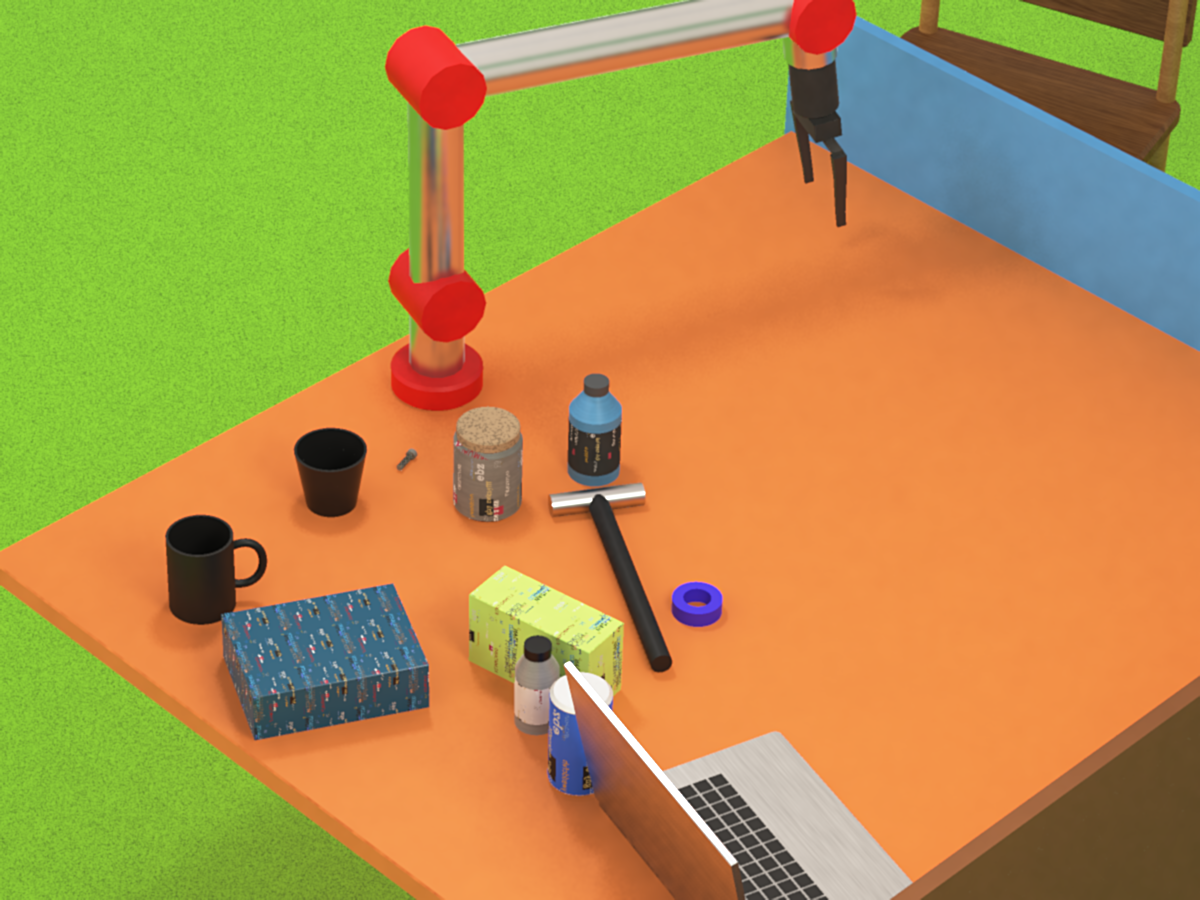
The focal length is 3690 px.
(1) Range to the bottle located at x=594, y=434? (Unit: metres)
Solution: 4.27
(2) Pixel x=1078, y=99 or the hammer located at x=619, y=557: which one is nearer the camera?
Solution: hammer located at x=619, y=557
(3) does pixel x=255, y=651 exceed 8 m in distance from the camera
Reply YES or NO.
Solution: NO
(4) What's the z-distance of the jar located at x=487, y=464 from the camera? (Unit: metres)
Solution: 4.20
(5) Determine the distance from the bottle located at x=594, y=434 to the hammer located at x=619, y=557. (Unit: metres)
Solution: 0.17
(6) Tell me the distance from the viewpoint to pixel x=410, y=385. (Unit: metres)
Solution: 4.42
